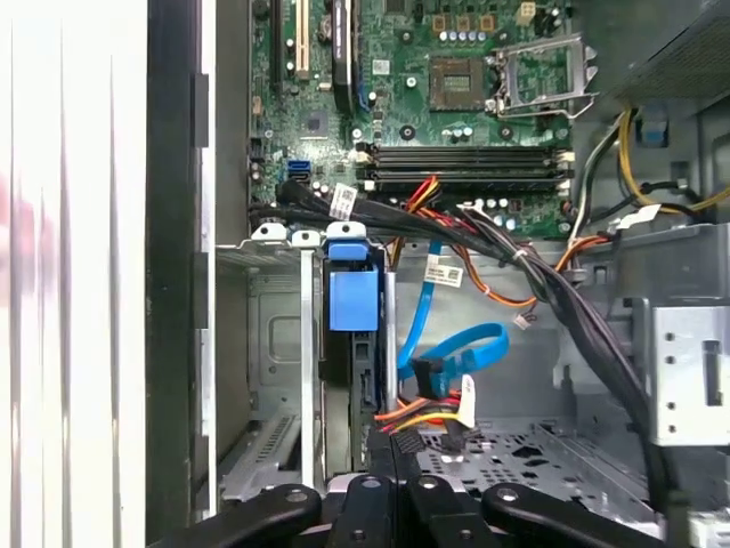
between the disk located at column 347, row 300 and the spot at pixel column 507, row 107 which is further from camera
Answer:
The spot at pixel column 507, row 107.
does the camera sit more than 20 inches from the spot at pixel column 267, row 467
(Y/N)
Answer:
N.
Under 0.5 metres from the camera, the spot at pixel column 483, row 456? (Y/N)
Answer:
Y.
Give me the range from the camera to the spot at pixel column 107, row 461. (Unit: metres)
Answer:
0.357 metres.
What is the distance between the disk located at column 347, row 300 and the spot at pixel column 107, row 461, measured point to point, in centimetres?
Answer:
28.5 centimetres.
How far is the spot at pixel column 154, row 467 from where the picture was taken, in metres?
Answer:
0.181 metres.
